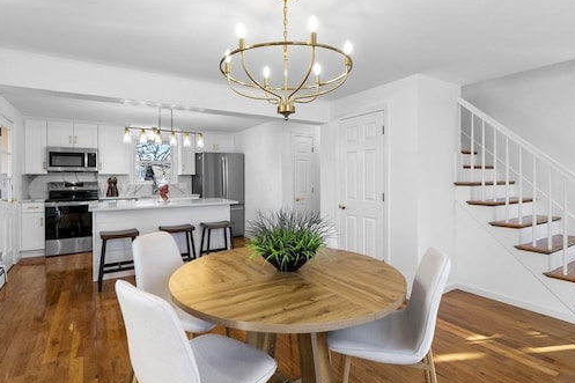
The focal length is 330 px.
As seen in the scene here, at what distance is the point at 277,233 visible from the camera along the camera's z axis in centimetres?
179

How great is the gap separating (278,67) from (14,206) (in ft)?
14.2

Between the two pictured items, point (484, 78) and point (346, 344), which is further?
point (484, 78)

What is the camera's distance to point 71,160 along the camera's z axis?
17.5 ft

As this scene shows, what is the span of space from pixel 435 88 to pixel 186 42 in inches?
102

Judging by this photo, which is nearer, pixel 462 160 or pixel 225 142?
pixel 462 160

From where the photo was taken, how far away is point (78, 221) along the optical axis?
513cm

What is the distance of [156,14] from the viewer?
205cm

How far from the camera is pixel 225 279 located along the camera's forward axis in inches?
66.2

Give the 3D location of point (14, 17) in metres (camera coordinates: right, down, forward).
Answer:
(-1.76, -1.12, 2.04)

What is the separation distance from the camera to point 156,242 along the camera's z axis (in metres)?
2.18

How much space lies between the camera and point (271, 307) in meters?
1.34

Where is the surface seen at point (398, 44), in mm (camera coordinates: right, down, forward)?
(871, -1160, 2640)

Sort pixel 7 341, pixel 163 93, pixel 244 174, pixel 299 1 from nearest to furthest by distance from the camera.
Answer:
pixel 299 1 → pixel 7 341 → pixel 163 93 → pixel 244 174

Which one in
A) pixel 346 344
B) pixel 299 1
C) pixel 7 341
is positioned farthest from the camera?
pixel 7 341

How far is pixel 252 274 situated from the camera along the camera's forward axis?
1.77 m

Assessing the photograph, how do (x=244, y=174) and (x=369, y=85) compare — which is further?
(x=244, y=174)

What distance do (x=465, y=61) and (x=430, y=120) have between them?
64 centimetres

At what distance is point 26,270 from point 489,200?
5.80m

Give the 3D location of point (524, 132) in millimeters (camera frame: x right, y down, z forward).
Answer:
(2844, -711, 4105)

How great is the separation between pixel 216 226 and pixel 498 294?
3369 millimetres

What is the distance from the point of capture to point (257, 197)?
20.8ft

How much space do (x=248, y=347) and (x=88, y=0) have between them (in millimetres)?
2105
